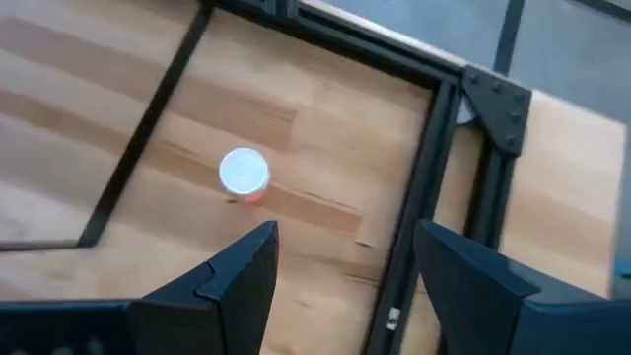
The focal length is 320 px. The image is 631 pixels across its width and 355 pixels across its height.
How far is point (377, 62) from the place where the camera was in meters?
0.271

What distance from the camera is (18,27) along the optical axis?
0.235m

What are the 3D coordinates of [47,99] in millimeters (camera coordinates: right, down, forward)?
(-199, -58, 229)

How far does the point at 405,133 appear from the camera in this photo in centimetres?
27.1

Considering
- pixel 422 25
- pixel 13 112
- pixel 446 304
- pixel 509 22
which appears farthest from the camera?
pixel 509 22

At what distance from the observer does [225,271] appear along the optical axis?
0.226 feet

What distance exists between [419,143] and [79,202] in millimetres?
260

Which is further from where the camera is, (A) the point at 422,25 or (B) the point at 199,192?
(A) the point at 422,25

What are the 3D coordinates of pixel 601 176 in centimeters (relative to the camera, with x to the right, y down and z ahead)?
(25.8, -0.2, 29.2)

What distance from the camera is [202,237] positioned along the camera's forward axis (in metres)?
0.229

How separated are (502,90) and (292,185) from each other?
7.41 inches

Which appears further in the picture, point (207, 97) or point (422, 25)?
point (422, 25)

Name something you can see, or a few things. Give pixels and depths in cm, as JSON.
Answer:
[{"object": "white cap", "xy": [244, 172], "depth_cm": 18.0}]

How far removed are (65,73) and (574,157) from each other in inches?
16.94

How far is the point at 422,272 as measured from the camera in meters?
0.099

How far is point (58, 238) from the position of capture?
21.3 centimetres

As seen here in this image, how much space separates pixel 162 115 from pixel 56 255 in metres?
0.118

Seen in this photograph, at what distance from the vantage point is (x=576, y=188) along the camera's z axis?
28.5 cm
